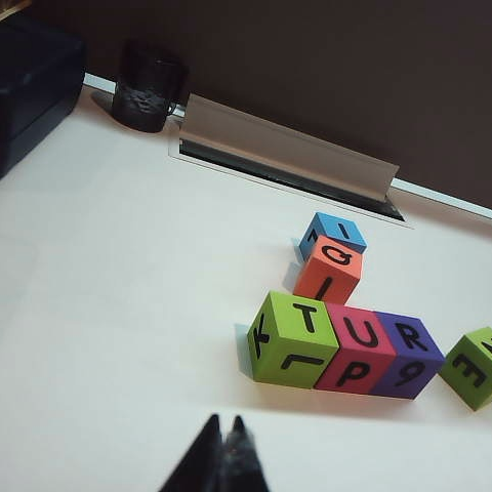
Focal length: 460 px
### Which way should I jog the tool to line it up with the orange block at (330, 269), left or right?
Right.

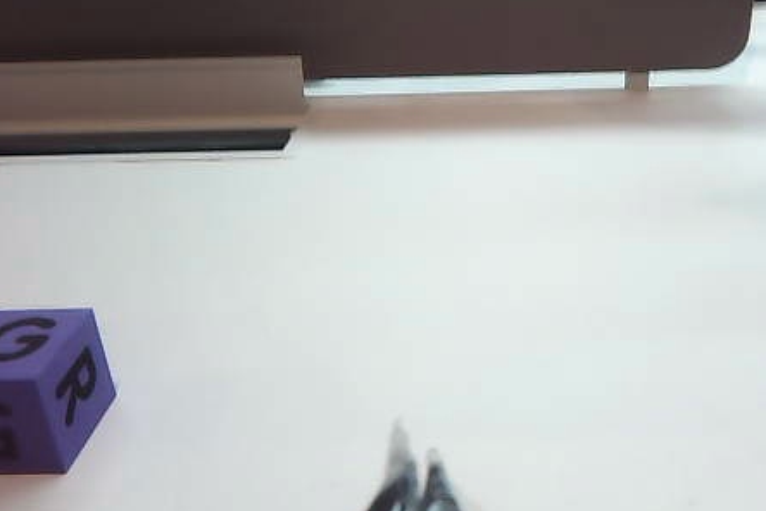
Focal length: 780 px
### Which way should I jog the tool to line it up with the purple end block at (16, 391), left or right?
Left.

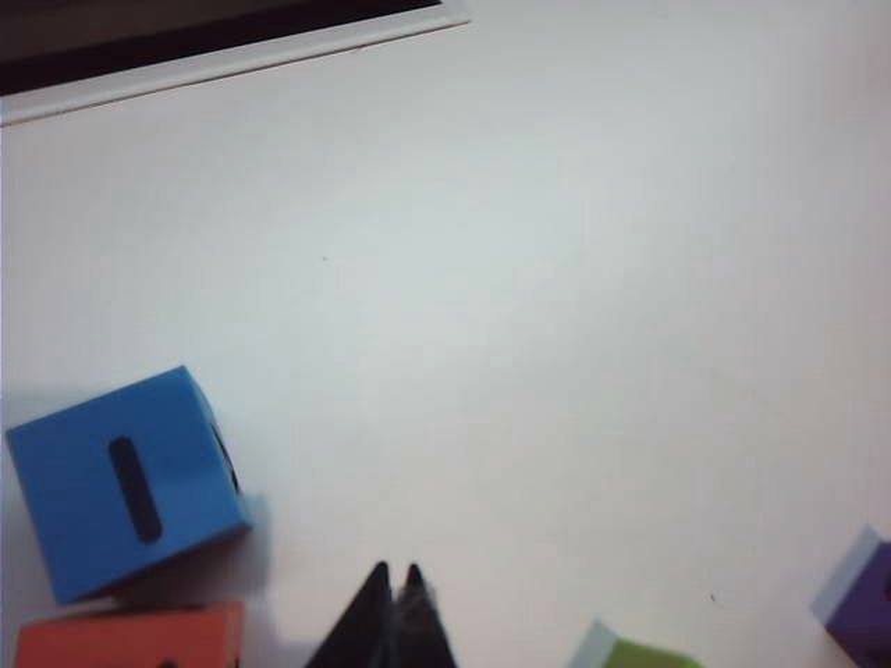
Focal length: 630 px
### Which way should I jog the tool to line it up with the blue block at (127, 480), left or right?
Left.

